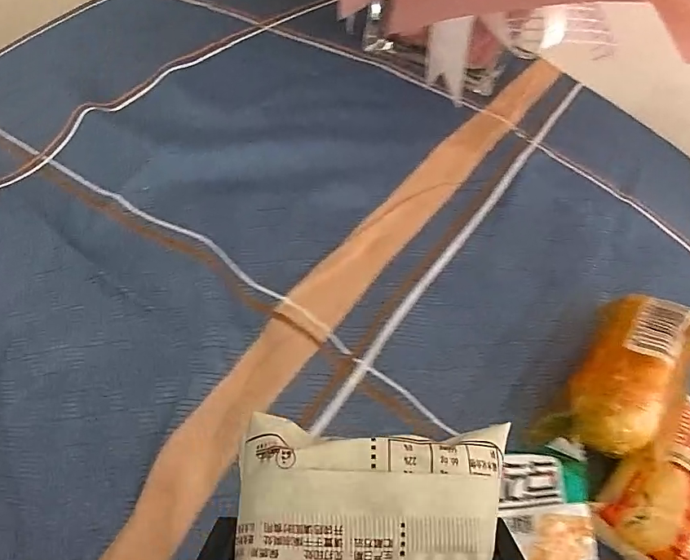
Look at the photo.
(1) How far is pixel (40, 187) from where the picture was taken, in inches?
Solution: Measured from the camera, pixel (40, 187) is 9.8in away.
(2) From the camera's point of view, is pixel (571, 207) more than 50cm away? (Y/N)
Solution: N
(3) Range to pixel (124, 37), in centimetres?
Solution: From the viewpoint of this photo, pixel (124, 37) is 37.3cm away.
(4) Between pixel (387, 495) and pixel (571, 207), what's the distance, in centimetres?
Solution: Between pixel (387, 495) and pixel (571, 207), the distance is 26.4cm.
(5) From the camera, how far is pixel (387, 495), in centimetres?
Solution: Relative to the camera, pixel (387, 495) sits at a depth of 9.2cm.
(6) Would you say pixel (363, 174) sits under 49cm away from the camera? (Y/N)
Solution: Y
